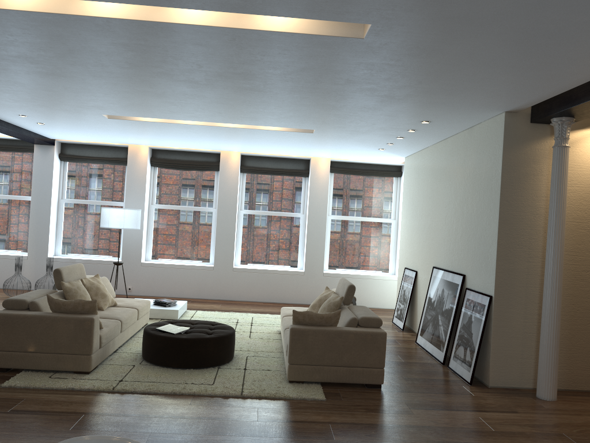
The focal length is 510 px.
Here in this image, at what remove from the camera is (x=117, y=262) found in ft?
30.9

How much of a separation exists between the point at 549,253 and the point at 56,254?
915cm

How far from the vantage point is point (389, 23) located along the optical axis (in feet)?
11.0

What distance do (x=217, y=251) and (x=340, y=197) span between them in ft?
9.27

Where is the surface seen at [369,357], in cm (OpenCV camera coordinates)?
(76, 139, 523)

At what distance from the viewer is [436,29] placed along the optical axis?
3418 mm

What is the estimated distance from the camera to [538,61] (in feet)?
12.8

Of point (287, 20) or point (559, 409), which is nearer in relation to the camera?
point (287, 20)

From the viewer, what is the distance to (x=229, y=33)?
3728 millimetres

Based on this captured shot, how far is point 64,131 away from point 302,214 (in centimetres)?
480

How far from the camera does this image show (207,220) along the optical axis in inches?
420

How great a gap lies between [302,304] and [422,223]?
3.33 metres

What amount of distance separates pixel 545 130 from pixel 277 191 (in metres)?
6.07

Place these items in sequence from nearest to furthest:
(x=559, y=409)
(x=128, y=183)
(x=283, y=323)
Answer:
(x=559, y=409)
(x=283, y=323)
(x=128, y=183)

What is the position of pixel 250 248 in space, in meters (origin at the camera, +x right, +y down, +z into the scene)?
(-0.94, 0.56, 10.71)

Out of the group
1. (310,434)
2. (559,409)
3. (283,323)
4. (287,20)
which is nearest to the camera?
(287,20)

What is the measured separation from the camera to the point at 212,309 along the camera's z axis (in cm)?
925

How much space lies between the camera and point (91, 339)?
508 centimetres

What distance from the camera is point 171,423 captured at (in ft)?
13.4

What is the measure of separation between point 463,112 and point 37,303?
5.01m

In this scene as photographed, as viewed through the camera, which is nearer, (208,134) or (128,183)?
(208,134)

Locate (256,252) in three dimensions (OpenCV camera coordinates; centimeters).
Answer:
(-82, 66, 1071)

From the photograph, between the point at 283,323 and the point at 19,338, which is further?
the point at 283,323
